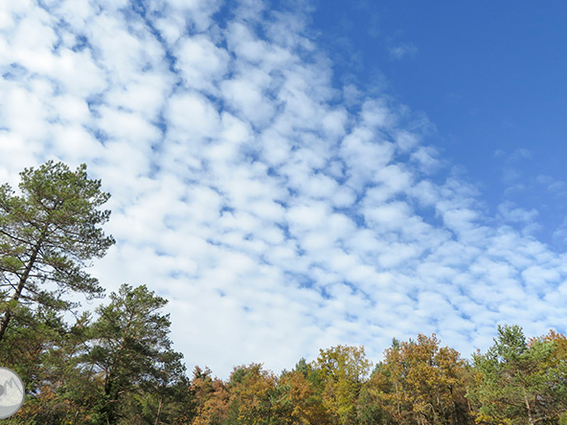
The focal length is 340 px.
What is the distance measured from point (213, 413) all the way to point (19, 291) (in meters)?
46.8

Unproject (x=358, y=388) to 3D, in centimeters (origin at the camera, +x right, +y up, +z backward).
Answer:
(971, -2269, -4410)

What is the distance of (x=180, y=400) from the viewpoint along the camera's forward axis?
28698 millimetres

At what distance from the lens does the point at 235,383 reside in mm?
73355

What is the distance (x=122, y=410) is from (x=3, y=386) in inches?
981

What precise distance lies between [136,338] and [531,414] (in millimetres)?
32364

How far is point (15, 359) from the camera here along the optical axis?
58.2 feet

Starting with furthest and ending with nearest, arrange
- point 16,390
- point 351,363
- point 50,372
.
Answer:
point 351,363 > point 50,372 > point 16,390

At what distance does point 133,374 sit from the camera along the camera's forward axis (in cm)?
2656

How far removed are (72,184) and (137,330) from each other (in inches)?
534

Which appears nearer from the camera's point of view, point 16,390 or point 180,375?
point 16,390

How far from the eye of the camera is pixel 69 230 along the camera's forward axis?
19.4 metres

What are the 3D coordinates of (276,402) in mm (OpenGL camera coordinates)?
(-805, -21172, -38003)

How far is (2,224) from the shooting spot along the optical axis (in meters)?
17.4

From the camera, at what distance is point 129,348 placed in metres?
26.7

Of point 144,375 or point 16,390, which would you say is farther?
point 144,375

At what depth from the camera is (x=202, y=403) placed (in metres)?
62.1

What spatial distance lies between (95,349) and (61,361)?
3.64m

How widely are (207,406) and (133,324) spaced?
3919cm

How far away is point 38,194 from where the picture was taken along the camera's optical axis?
18.9 m

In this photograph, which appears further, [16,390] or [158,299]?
[158,299]

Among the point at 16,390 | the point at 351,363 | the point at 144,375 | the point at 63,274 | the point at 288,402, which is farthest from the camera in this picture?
the point at 351,363

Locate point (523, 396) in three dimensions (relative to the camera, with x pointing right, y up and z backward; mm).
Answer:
(19319, -14841, -27530)
